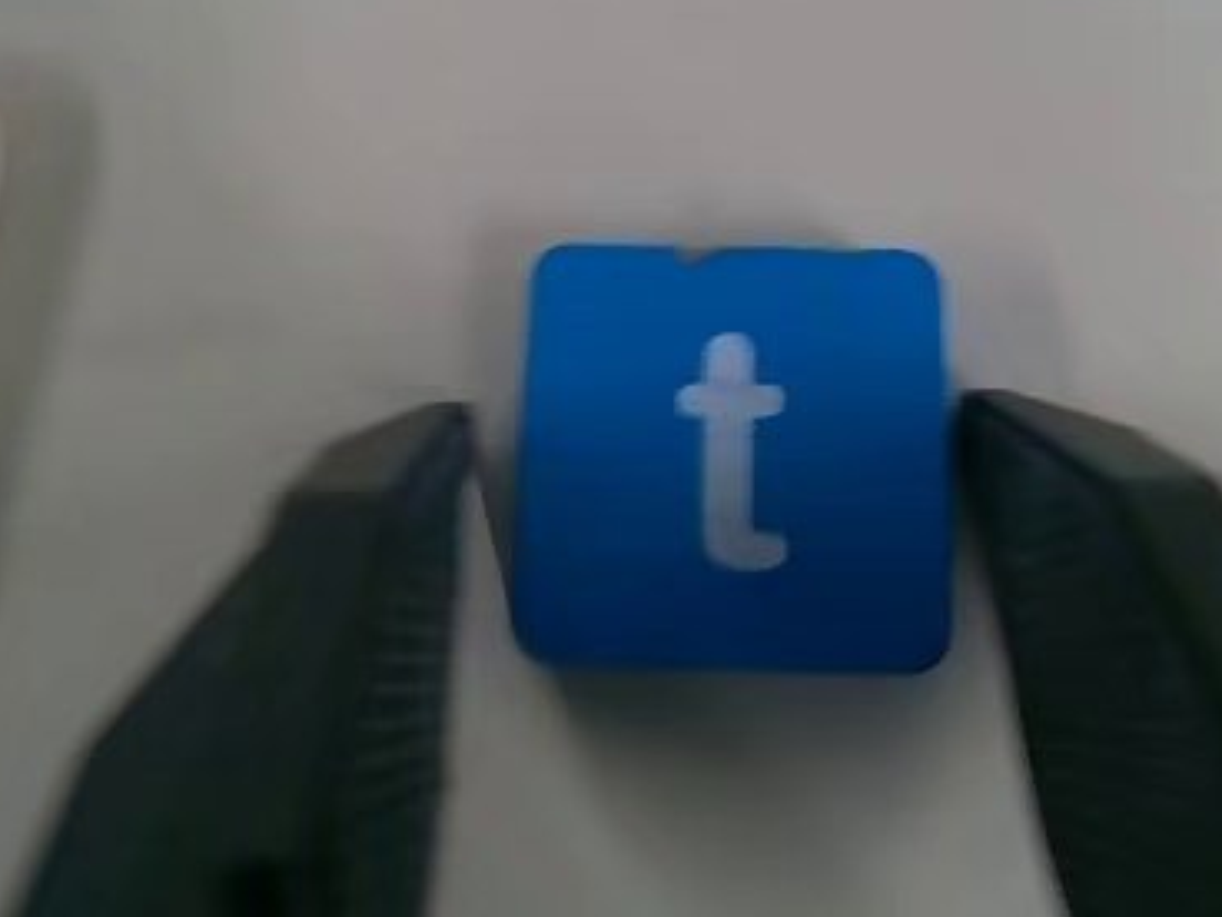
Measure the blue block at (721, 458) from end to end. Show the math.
True span ≈ 3.2 cm
Opposite edges: (518, 456), (946, 462)
Apparent span = √((946 − 518)² + (462 − 456)²) = 428 px
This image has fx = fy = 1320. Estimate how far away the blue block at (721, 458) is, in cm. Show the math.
Distance from the camera = focal length × true span ÷ apparent span = 1320 × 3.2 ÷ 428 = 9.9 cm
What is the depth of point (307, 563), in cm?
7.3
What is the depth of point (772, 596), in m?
0.097
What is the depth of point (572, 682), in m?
0.099
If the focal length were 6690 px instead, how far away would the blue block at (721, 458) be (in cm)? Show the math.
Distance from the camera = focal length × true span ÷ apparent span = 6690 × 3.2 ÷ 428 = 50.0 cm
